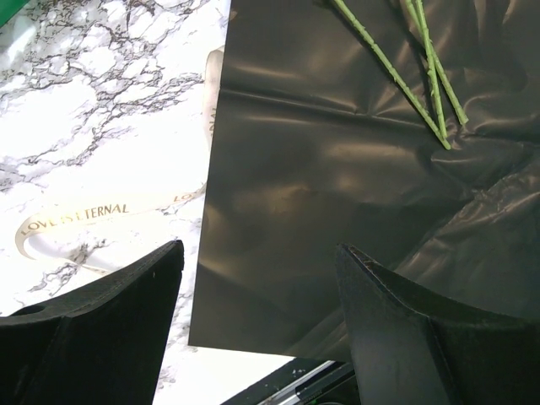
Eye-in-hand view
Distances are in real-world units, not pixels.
The distance of point <477, 192> from point <150, 381> is about 0.342 m.
Relative to the camera, point <285, 43> sits at a depth of 0.301 m.
Measured from the camera, the closer of point <148, 186> and point <83, 380> is point <83, 380>.
From the look of it, point <46, 132> is 0.312 m from the camera.
The camera is separated from point <150, 381> by 0.112 m.
